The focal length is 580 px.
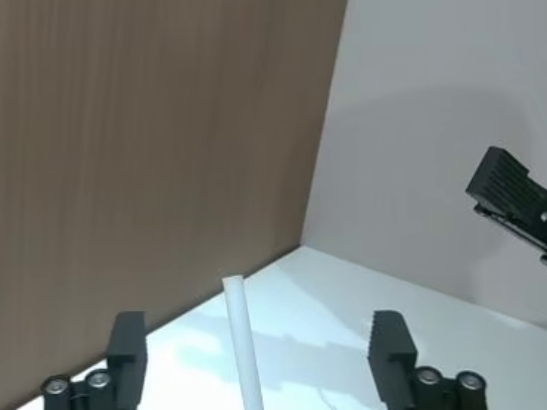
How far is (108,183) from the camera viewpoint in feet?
1.420

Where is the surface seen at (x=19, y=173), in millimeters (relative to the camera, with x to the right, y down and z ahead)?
(-160, -20, 356)

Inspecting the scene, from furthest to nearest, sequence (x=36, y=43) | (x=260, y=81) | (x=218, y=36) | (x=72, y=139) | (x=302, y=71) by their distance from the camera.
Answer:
(x=302, y=71)
(x=260, y=81)
(x=218, y=36)
(x=72, y=139)
(x=36, y=43)

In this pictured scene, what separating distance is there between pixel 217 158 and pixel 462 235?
343mm

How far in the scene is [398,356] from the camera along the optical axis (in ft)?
0.551

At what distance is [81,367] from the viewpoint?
1.545 feet

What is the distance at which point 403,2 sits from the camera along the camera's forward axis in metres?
0.707

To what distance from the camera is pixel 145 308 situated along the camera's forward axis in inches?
20.93

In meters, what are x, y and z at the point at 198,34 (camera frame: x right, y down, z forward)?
(-0.063, -0.141, 0.479)

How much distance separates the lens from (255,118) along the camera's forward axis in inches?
23.93

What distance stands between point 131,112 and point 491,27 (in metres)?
0.441

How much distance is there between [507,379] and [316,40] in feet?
1.394

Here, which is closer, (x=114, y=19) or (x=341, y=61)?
(x=114, y=19)

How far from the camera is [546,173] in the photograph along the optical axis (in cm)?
67.2

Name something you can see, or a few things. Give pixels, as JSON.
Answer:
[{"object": "straw", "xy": [246, 360]}]

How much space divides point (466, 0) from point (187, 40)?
367mm

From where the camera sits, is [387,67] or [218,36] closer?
[218,36]

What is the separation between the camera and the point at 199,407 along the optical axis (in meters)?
0.453
